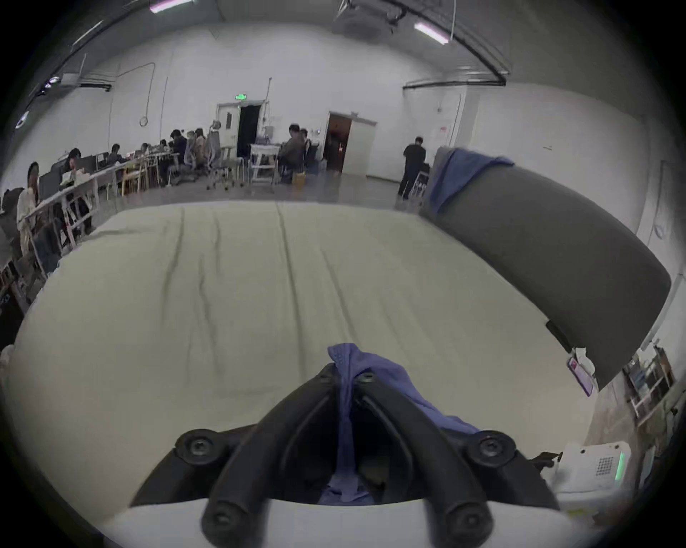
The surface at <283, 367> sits 298 millimeters from the camera.
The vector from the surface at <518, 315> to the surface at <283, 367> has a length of 748 millimeters.
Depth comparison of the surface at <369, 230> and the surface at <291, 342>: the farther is the surface at <369, 230>.
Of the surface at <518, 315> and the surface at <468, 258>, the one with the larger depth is the surface at <468, 258>.
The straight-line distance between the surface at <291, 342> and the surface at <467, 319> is 449 millimeters.
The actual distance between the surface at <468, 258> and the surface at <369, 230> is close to 491 millimeters.
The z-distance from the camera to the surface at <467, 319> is 477 millimeters.
